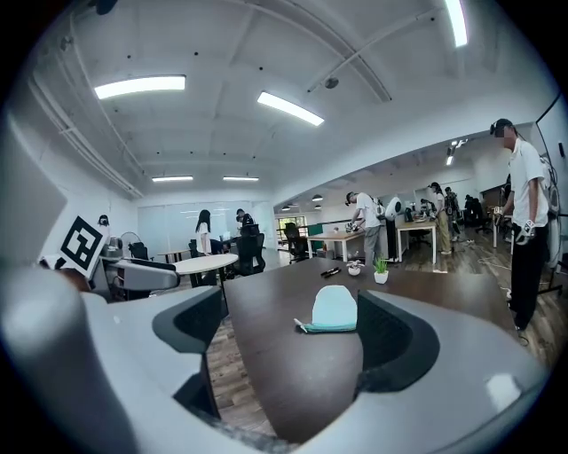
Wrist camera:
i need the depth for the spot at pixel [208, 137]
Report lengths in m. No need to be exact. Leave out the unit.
2.9
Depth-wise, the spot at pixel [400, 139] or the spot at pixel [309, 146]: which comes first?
spot at pixel [400, 139]
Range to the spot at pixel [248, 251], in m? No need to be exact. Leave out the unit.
2.0
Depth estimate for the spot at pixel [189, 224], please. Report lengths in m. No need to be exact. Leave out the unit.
4.0
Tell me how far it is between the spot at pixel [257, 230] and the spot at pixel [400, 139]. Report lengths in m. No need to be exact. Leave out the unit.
3.0
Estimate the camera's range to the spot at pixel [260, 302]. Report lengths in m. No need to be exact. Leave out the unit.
0.5
